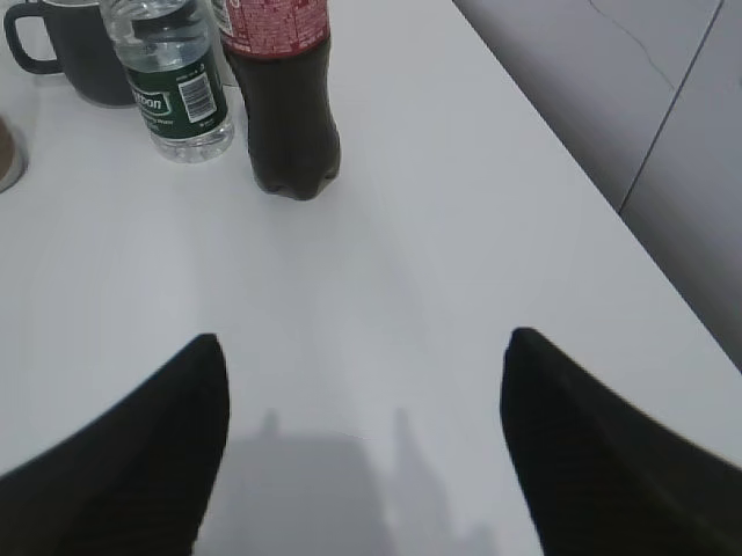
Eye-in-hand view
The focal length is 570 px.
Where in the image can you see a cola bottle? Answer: (284,94)
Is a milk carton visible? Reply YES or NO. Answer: NO.
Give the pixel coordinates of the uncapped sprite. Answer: I don't see any uncapped sprite in this image.
